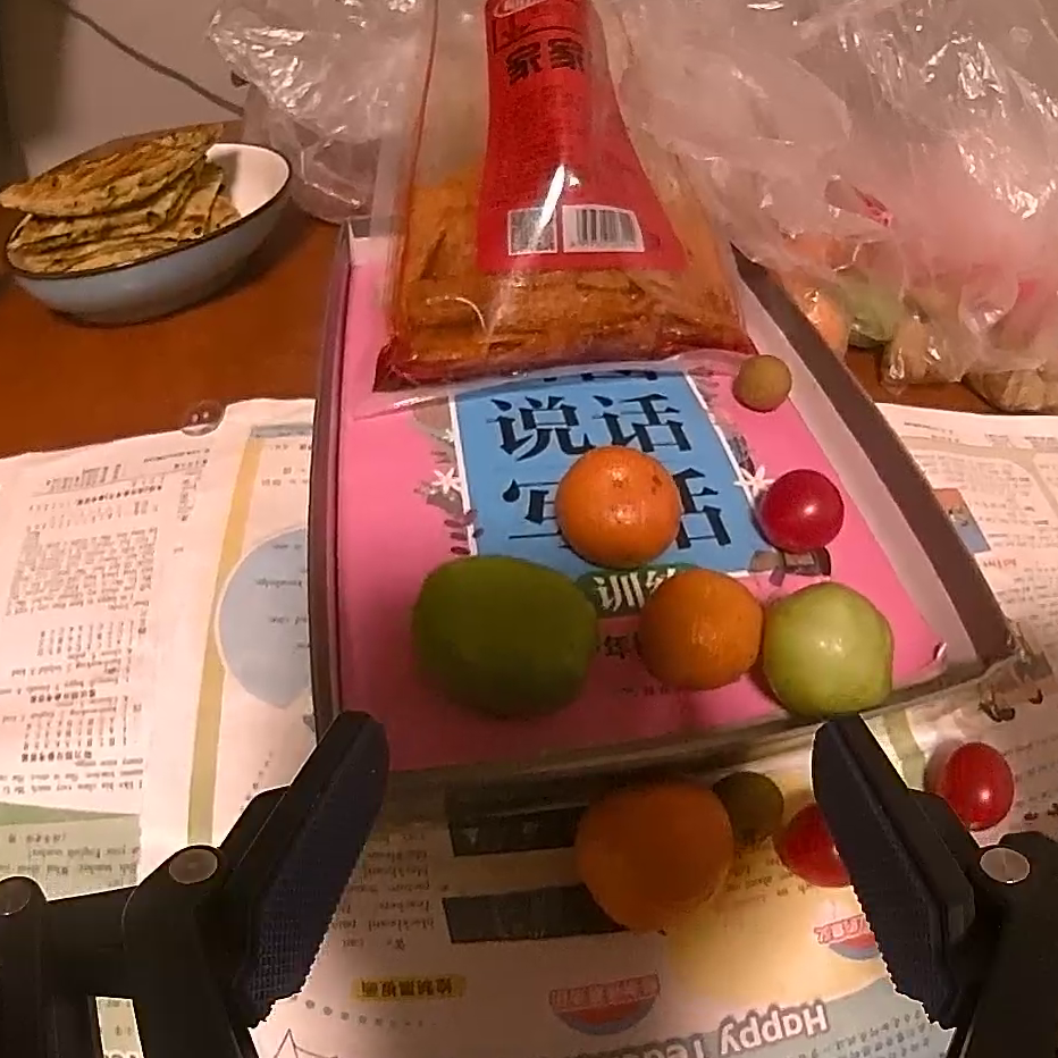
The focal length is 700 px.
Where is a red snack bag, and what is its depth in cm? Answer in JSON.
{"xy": [554, 237], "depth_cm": 27.8}
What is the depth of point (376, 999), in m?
0.150
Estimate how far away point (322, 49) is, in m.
0.325
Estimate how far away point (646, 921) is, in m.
0.159
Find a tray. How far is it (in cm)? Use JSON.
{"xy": [934, 544], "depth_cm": 25.8}
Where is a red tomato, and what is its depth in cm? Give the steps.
Pixel: (800, 507)
Edge pixels: (763, 533), (839, 490)
Apparent size = √((839 - 763)² + (533 - 490)²) = 87 px
True size ≈ 3.4 cm
Depth = focal length · true size / apparent size = 700 · 3.4 / 87 = 27.4 cm
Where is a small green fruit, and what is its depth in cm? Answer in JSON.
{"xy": [749, 803], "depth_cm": 18.9}
